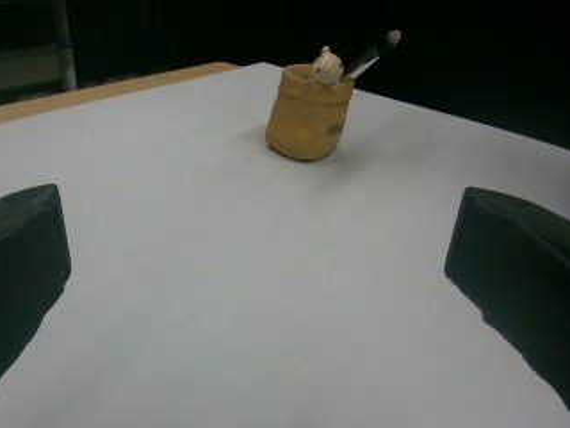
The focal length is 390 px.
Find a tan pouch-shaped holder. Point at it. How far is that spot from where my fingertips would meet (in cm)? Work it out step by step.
Where the fingertips would meet: pixel (264, 221), depth ≈ 11.2 cm
Tan pouch-shaped holder: pixel (309, 109), depth ≈ 36.5 cm
Forward = object depth - fingertip depth = 36.5 - 11.2 = 25.3 cm
Right of the fingertips ≈ 6.5 cm
Down from the fingertips ≈ -10.1 cm
Total distance = √(forward² + right² + down²) = √(25.3² + 6.5² + (-10.1)²) = 28.0 cm
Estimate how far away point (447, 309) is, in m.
0.24
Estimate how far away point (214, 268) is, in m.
0.25
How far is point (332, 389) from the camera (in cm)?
18.8
